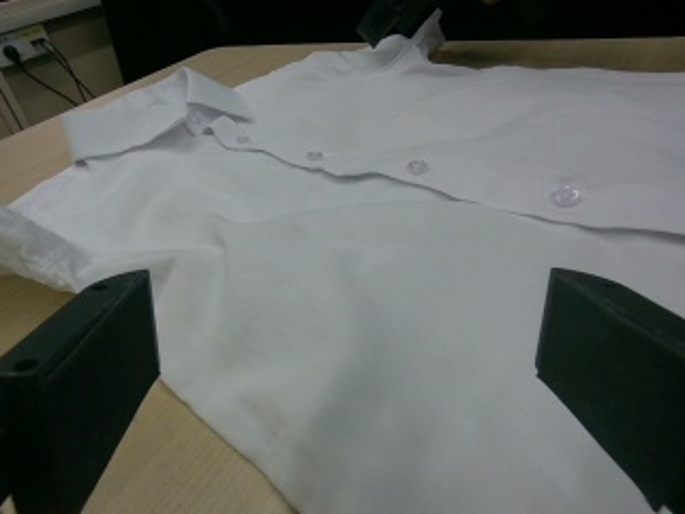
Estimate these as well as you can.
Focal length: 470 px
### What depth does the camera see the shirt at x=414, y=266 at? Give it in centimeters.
Roughly 20.1 cm.

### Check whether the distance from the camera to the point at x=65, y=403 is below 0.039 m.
No.

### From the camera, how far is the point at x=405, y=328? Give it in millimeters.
Around 173 mm.

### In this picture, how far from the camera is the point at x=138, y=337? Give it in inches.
Approximately 3.4 in.

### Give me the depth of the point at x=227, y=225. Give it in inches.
It's about 9.7 in away.

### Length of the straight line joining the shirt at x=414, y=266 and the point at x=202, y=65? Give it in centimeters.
Looks like 47.4 cm.

